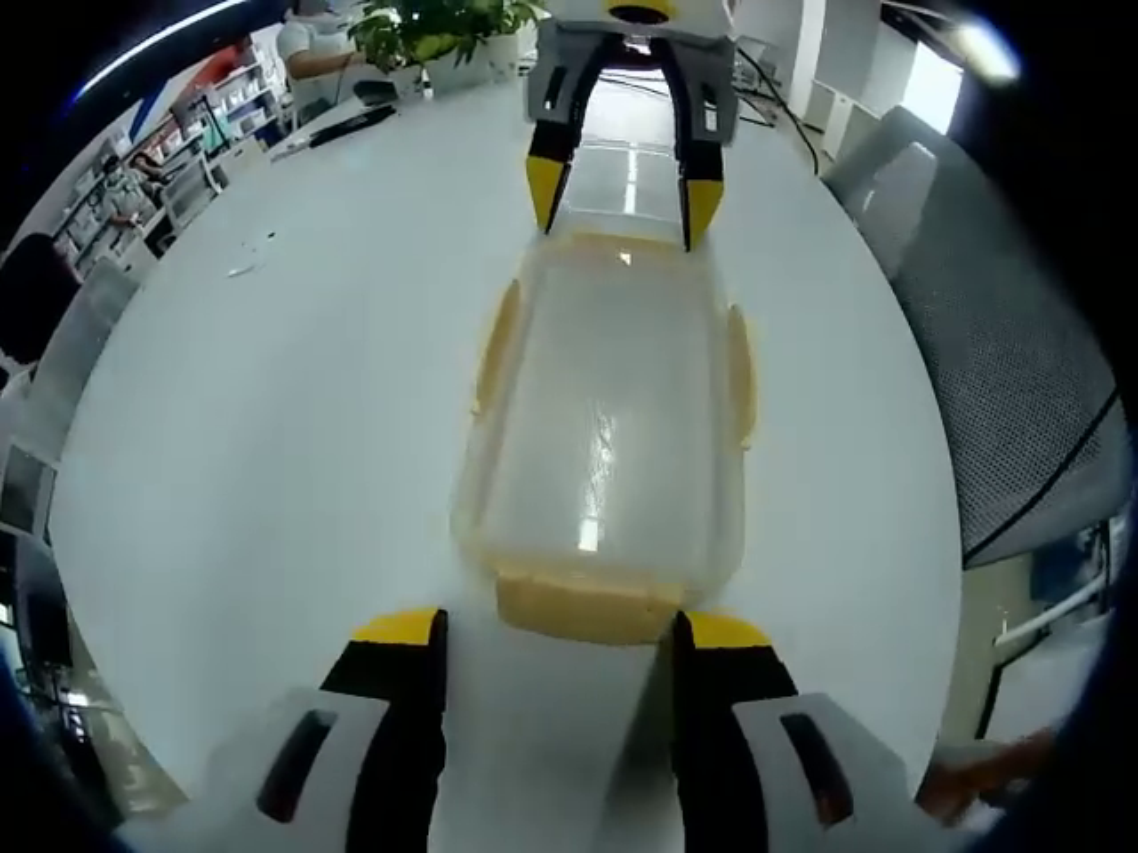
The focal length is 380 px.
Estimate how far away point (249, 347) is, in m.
0.191
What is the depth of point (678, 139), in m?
0.143
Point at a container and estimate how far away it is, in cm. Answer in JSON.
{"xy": [598, 496], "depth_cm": 14.2}
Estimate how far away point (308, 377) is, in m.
0.173
